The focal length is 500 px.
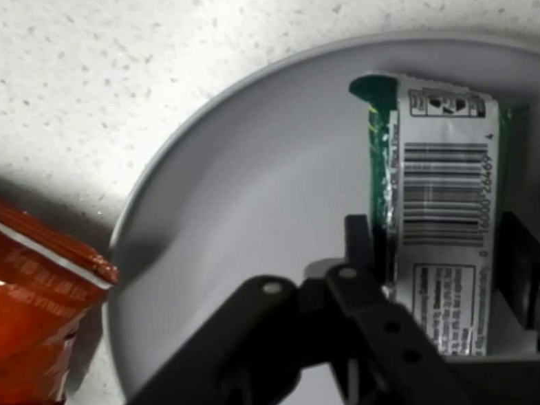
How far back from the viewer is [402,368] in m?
0.084

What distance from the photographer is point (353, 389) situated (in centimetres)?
10.9

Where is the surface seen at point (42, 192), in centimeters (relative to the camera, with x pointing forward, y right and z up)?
(23.6, -9.8, 0.4)

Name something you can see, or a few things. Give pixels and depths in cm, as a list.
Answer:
- green-and-white wrapped bar (441, 190): 15.4 cm

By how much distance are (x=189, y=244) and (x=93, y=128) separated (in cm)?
6.1

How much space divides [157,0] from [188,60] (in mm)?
24

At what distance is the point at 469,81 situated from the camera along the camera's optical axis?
6.63 inches

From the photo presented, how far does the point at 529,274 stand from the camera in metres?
0.127

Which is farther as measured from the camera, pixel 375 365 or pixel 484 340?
pixel 484 340

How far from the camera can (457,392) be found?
2.98 inches

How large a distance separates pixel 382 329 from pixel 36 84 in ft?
0.602

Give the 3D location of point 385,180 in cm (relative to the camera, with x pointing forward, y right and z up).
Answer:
(16.0, 3.7, 0.7)

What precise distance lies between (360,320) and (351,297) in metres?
0.015

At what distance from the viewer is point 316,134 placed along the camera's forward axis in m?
0.191

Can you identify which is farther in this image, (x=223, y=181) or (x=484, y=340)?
(x=223, y=181)

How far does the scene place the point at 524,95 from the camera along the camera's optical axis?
164mm

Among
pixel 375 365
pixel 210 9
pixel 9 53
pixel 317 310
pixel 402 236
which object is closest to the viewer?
pixel 375 365

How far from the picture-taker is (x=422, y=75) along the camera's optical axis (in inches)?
6.80
